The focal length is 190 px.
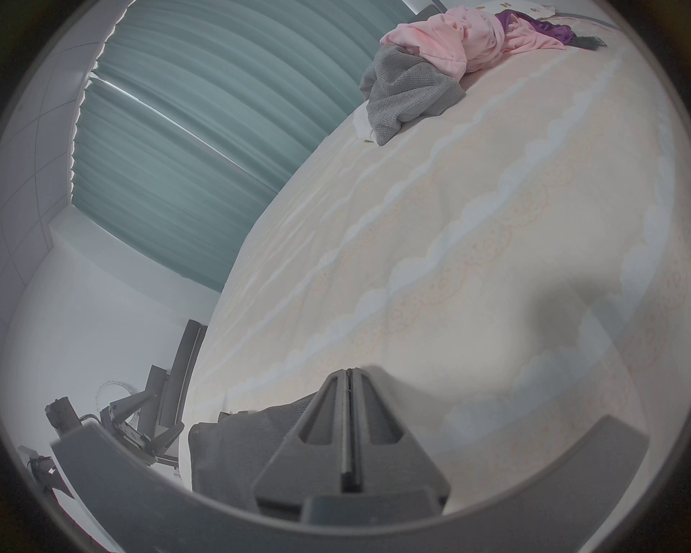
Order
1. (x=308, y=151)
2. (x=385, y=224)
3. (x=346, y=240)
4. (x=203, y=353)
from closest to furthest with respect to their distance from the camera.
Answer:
(x=385, y=224) → (x=346, y=240) → (x=203, y=353) → (x=308, y=151)

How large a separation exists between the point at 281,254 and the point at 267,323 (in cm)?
12.9

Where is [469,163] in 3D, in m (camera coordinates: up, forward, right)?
(0.077, 0.100, 0.085)

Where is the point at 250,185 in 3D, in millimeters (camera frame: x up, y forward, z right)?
(746, 1335, -773)

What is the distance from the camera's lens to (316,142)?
1169 mm

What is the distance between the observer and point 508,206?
0.233 feet

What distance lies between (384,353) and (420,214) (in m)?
0.090

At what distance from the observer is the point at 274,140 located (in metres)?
1.119

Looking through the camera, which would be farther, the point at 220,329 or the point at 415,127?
the point at 220,329

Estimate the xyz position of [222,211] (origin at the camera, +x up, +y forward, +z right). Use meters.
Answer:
(0.595, 1.462, -1.118)

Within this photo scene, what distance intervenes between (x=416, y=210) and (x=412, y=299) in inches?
2.54

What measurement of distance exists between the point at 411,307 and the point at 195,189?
1.936m

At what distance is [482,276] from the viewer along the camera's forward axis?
2.80 inches

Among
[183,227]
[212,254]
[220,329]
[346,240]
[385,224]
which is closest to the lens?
[385,224]

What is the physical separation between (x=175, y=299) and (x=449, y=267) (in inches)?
105.25

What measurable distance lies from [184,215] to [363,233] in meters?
2.090

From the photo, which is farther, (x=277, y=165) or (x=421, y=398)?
(x=277, y=165)

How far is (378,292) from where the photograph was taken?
4.42 inches

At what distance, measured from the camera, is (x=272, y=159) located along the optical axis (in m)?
1.214

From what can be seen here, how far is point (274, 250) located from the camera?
35.1 centimetres

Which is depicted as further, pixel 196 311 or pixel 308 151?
pixel 196 311

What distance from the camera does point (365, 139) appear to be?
0.269 m

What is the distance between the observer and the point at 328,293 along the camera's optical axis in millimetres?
151
